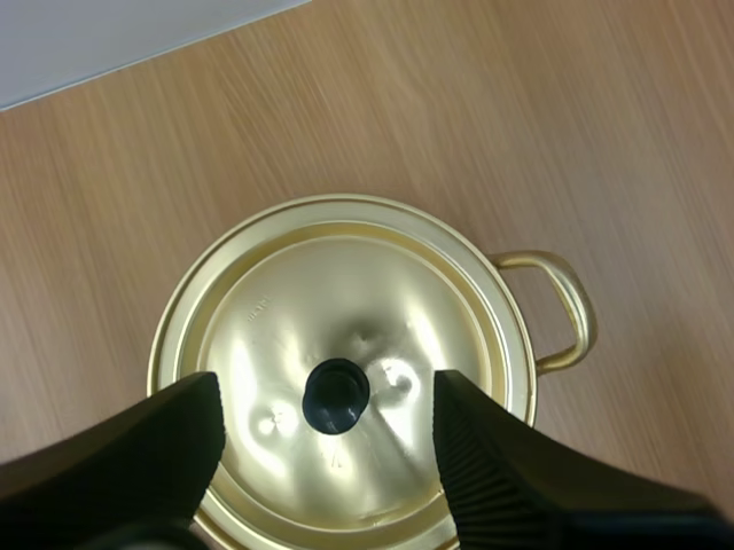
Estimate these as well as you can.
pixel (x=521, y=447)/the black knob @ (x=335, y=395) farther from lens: the black knob @ (x=335, y=395)
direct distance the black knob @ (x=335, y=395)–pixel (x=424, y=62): 20.8 cm
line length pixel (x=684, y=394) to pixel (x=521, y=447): 25.1 cm
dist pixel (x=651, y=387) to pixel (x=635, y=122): 16.1 cm
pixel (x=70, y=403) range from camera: 26.8 cm
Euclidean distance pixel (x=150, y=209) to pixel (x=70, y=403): 12.8 cm
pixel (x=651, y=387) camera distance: 26.2 cm
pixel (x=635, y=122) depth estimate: 26.9 cm
